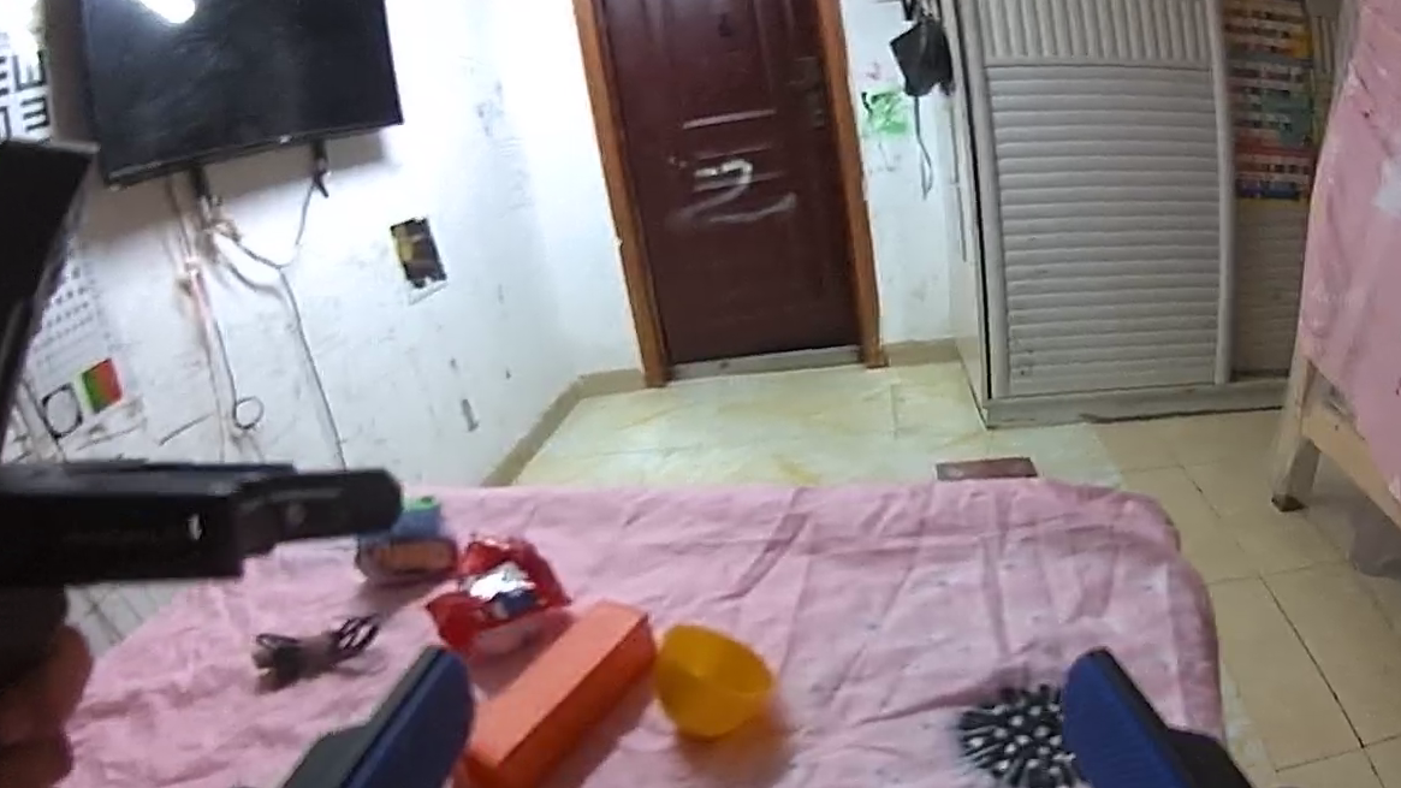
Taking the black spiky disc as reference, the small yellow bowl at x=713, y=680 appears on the left side in the photo.
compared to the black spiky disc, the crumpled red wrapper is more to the left in this shot.
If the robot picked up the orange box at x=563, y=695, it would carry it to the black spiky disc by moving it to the right in the frame.
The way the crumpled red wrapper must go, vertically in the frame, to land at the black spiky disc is down.
